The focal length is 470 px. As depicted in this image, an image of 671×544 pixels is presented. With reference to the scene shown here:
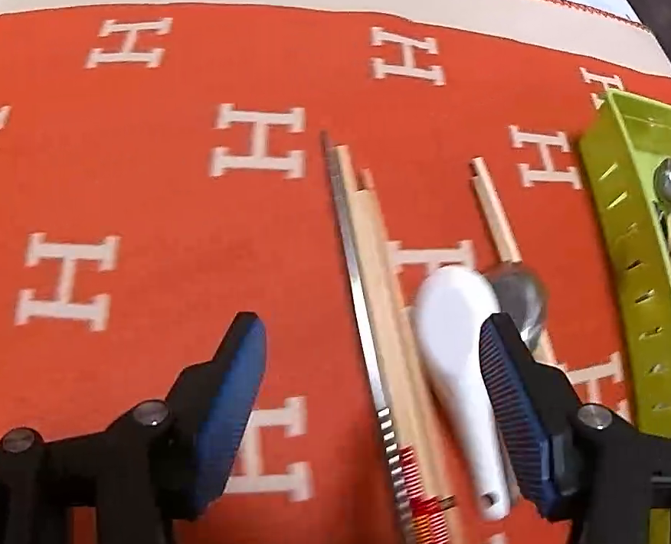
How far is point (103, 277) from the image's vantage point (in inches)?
7.75

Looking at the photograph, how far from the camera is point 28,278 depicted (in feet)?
0.618

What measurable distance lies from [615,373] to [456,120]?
0.177 metres

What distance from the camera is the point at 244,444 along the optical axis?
0.613ft

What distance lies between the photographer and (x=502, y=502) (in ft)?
0.610

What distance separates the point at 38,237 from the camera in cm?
19.5

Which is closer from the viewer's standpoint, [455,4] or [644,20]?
[455,4]

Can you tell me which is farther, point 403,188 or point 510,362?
point 403,188

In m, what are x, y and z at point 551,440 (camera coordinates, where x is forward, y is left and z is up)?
(0.074, -0.038, -0.031)

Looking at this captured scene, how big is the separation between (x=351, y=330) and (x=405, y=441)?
0.183ft

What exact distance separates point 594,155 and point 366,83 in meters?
0.153

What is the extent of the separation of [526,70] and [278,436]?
0.940 ft

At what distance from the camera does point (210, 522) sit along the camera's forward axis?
17.2cm

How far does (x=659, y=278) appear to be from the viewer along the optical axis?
0.207 metres

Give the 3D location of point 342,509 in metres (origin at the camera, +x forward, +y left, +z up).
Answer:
(0.184, -0.001, -0.102)

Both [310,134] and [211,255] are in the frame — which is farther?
[310,134]

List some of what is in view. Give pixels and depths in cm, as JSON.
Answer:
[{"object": "orange cloth", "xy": [79, 162], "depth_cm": 21.2}]

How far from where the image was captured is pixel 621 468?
0.063 metres
